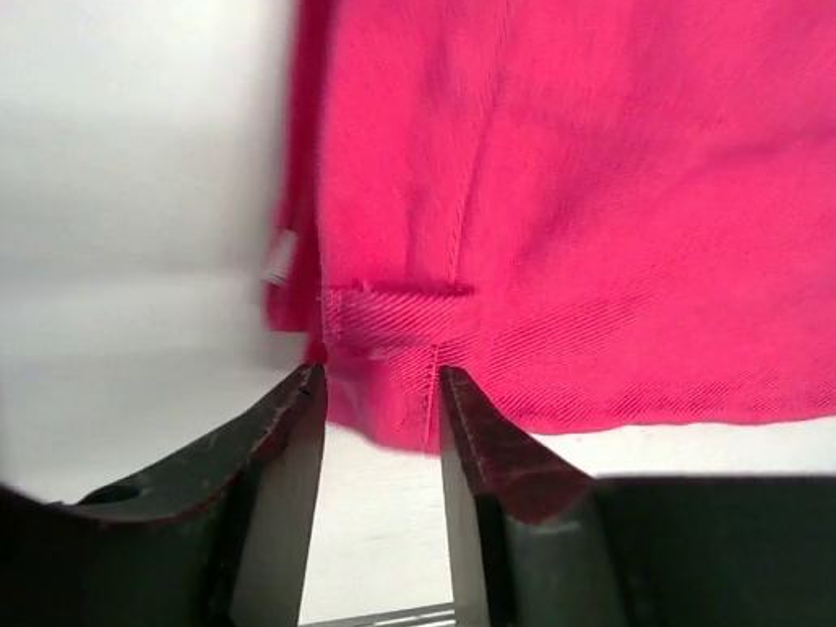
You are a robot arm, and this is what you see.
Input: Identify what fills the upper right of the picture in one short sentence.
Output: It is a piece of bright pinkish-red fabric.
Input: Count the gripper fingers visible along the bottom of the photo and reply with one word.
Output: Two
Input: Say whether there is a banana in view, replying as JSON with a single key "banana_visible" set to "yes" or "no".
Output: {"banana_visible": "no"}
Input: am i left of the spot at [627, 158]
Reply YES or NO.
Output: YES
